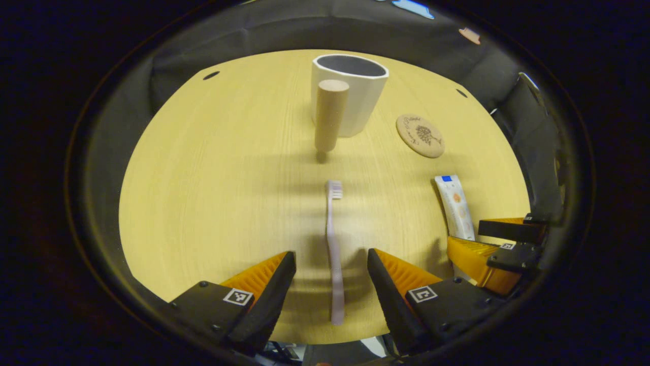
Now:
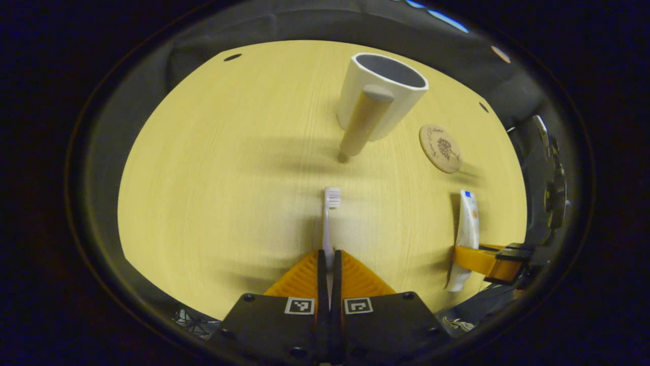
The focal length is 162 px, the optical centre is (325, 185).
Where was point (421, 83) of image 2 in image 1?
[381, 72]
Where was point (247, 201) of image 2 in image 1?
[235, 207]
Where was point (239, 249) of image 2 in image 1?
[233, 254]
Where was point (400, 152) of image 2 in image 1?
[378, 144]
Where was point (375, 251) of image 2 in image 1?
[367, 243]
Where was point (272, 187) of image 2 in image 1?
[257, 190]
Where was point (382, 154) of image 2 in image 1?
[360, 148]
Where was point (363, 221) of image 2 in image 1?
[350, 214]
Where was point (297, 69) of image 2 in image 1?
[272, 81]
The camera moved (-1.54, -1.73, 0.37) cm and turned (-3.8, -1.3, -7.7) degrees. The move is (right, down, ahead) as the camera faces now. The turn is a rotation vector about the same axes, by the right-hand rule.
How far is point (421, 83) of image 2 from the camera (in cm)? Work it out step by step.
Match in image 1: (381, 72)
Lens distortion: too large to triangulate
Depth ≈ 11.6 cm
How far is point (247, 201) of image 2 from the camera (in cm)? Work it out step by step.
Match in image 1: (235, 207)
Lens distortion: too large to triangulate
Depth ≈ 16.6 cm
